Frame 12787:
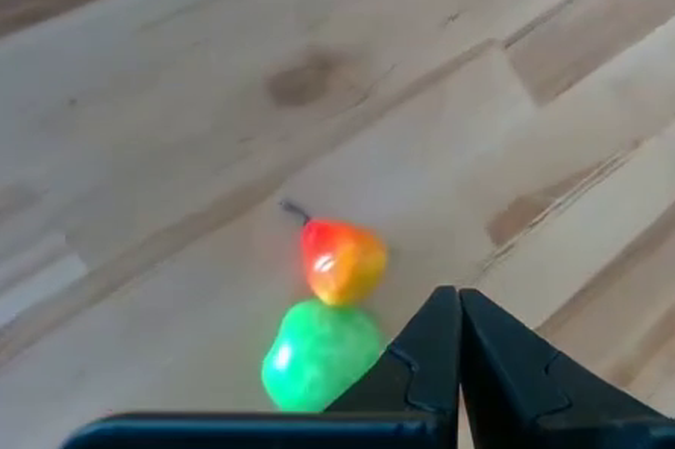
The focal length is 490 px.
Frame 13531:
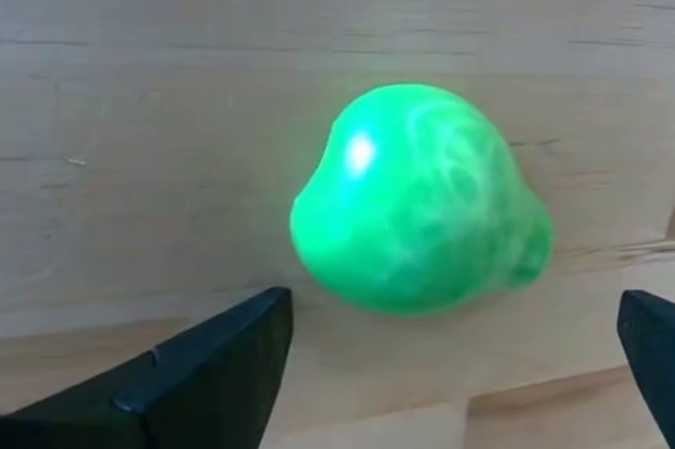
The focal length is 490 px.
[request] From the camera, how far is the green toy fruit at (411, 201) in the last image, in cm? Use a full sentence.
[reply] The z-distance from the camera to the green toy fruit at (411, 201) in the last image is 8.3 centimeters.
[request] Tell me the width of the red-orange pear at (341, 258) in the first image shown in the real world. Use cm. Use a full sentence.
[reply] The red-orange pear at (341, 258) in the first image shown is approximately 3.2 centimeters in width.
